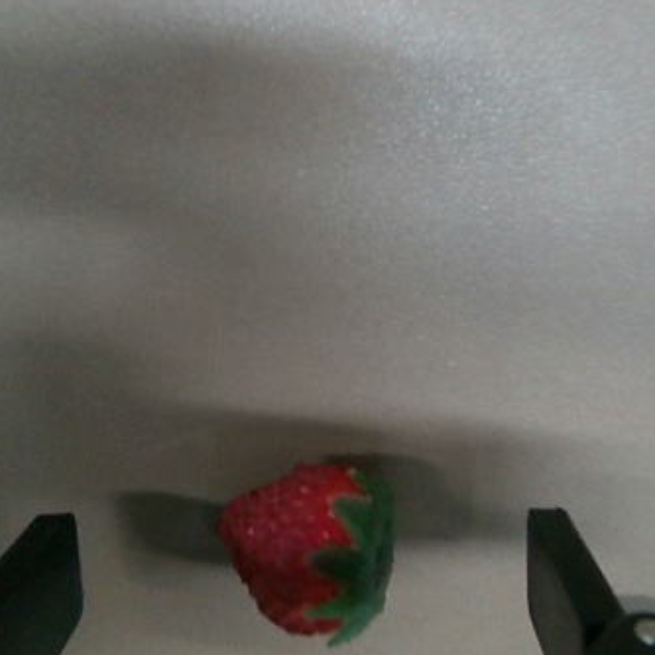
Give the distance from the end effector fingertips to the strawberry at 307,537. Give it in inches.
Approximately 0.9 in
